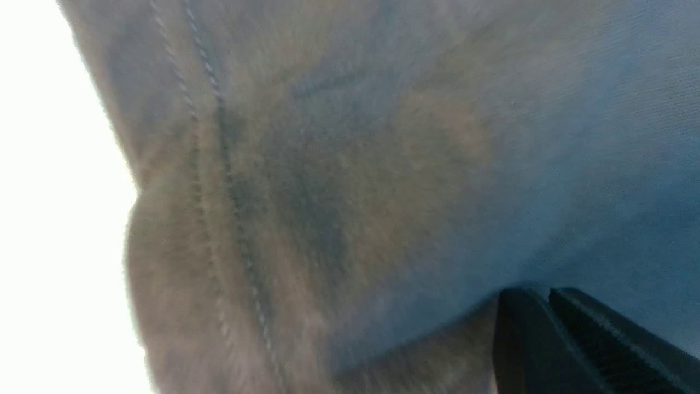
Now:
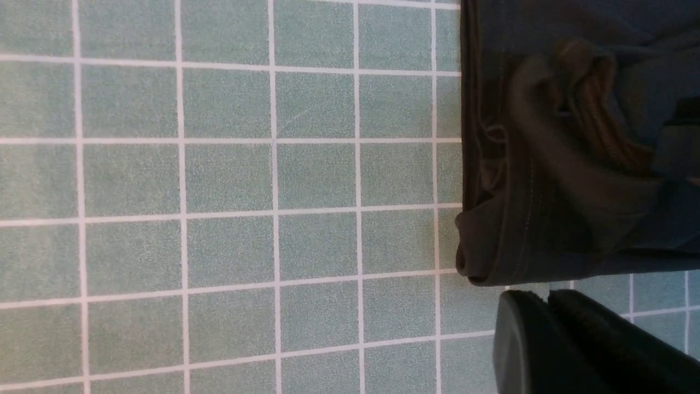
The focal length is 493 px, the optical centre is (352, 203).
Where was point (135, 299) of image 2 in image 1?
out of view
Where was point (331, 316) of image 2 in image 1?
out of view
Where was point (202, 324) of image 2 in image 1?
out of view
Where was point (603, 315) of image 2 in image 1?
on the gripper
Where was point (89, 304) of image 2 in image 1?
out of view
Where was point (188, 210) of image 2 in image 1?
out of view
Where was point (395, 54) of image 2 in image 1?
out of view
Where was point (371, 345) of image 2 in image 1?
out of view
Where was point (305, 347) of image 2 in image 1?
out of view
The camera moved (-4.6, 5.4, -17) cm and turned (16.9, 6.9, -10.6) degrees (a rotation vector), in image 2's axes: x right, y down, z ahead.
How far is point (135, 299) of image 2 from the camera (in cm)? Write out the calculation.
Same point in image 1: out of view, so can't triangulate
Depth by eye: about 25.1 cm
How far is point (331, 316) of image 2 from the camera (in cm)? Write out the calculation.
Same point in image 1: out of view, so can't triangulate
Depth by eye: about 27.8 cm
